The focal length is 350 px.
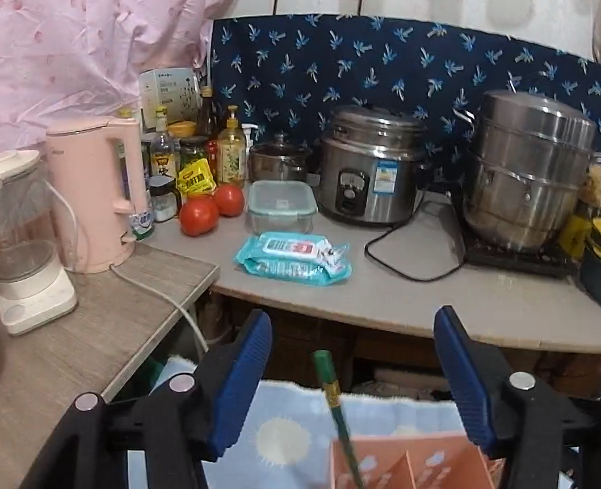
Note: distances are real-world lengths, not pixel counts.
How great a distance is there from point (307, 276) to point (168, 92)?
0.71 m

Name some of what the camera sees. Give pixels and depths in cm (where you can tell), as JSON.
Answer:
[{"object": "kettle", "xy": [95, 194], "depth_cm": 49.4}, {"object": "blue dotted cloth", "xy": [282, 478], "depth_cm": 31.2}, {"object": "green chopstick", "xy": [337, 413]}]

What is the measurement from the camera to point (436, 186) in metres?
1.03

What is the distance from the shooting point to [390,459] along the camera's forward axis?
0.776 feet

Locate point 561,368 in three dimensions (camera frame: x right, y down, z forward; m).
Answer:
(0.601, 0.312, 0.617)

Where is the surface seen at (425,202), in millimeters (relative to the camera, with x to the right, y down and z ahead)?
(375, -125, 995)

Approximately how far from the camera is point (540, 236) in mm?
616

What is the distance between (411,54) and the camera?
83.6cm

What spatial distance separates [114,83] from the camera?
28.15 inches

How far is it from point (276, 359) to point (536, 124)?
0.76 metres

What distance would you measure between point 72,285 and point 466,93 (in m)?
1.03

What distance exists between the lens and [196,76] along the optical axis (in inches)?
41.29

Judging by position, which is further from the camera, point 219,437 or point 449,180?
point 449,180

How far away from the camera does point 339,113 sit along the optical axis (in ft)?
2.46

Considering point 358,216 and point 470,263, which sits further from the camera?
point 358,216

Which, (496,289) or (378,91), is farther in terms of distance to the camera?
(378,91)

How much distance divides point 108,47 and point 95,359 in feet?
2.22

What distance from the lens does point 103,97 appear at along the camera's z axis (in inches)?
26.99
